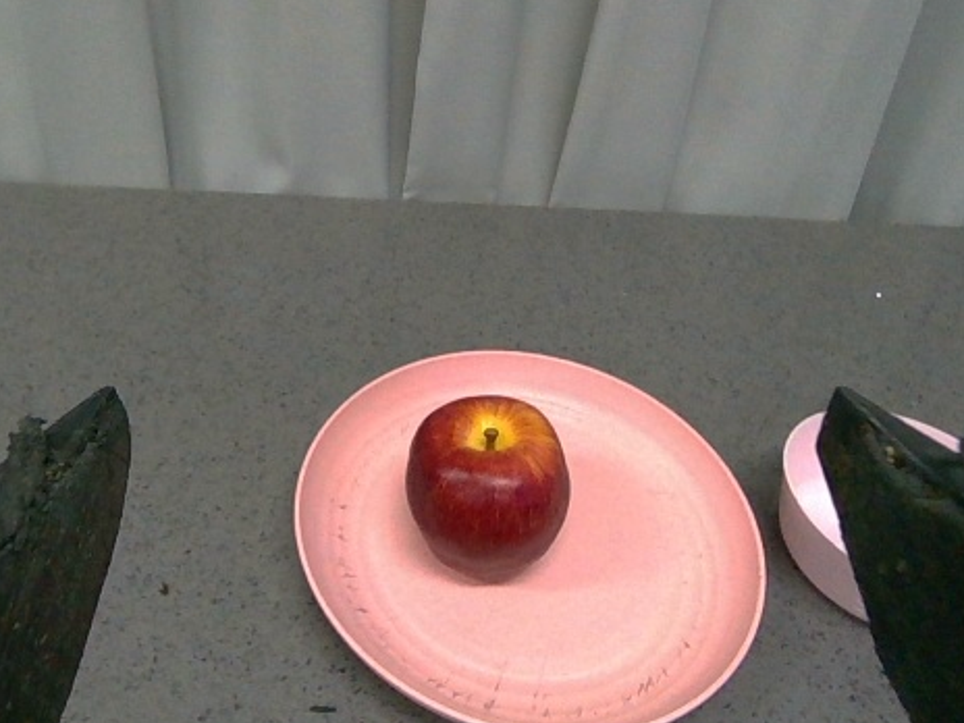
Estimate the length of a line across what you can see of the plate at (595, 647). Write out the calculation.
True size ~ 22.3 cm
Opposite edges: (314, 439), (745, 655)
Size in pixels = sqrt((745 - 314)**2 + (655 - 439)**2) = 482 px
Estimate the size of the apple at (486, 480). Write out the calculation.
True size ~ 8.5 cm
Opposite edges: (466, 397), (510, 576)
Size in pixels = sqrt((510 - 466)**2 + (576 - 397)**2) = 184 px
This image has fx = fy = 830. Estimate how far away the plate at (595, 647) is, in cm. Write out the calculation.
Depth = focal length * true size / size in pixels = 830 * 22.3 / 482 = 38.4 cm
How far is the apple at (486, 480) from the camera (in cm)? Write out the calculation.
Depth = focal length * true size / size in pixels = 830 * 8.5 / 184 = 38.3 cm
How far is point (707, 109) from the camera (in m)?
0.68
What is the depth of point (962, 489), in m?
0.08
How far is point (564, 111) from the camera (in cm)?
68.1
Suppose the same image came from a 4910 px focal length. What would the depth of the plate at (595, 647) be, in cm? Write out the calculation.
Depth = focal length * true size / size in pixels = 4910 * 22.3 / 482 = 227.2 cm
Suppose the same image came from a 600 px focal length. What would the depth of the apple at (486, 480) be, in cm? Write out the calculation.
Depth = focal length * true size / size in pixels = 600 * 8.5 / 184 = 27.7 cm
